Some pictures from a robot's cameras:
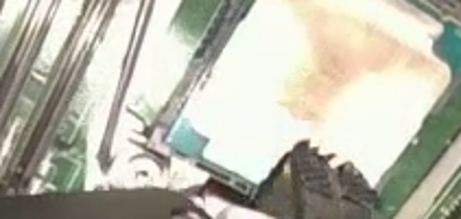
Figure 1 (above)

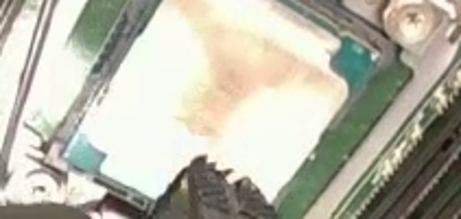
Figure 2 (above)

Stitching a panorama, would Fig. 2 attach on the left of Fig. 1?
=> no
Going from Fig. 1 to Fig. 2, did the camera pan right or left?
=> right
